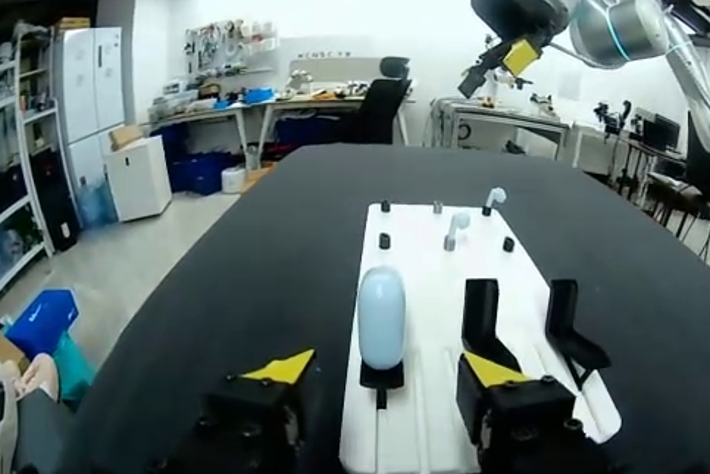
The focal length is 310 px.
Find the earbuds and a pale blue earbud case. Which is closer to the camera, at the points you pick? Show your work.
Earbuds: at (459, 223), depth ≈ 27.7 cm
Pale blue earbud case: at (382, 317), depth ≈ 13.9 cm
Depths: 13.9 < 27.7
Answer: pale blue earbud case
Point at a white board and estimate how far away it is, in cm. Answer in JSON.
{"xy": [416, 449], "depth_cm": 12.4}
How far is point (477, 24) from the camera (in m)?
2.46
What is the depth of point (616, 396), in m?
0.15
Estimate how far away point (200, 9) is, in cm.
221.9
